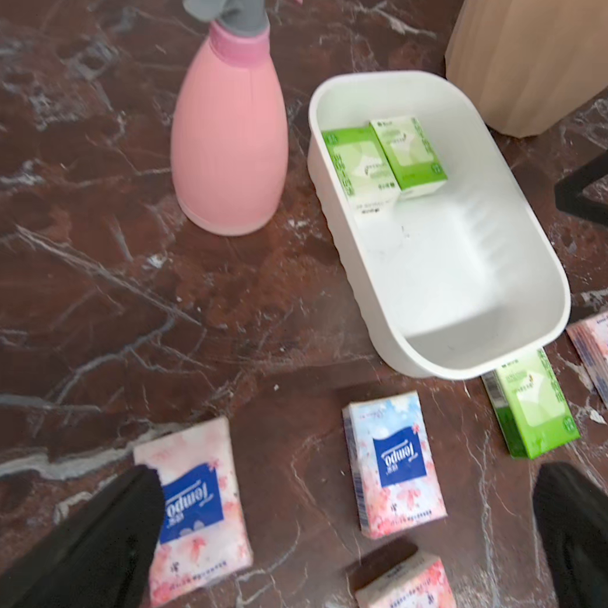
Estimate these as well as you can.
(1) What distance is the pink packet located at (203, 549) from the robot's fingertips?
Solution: Estimated at 164mm.
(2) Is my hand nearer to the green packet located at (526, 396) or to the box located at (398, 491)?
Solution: The box is the nearer one.
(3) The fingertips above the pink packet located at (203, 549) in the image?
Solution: Yes.
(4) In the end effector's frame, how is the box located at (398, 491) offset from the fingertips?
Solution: You'd move 32mm right, 146mm down and 98mm forward.
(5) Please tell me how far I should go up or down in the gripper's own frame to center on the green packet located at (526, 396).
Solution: It's 136mm down in the gripper's frame.
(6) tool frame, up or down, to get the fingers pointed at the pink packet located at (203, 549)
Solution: Move down.
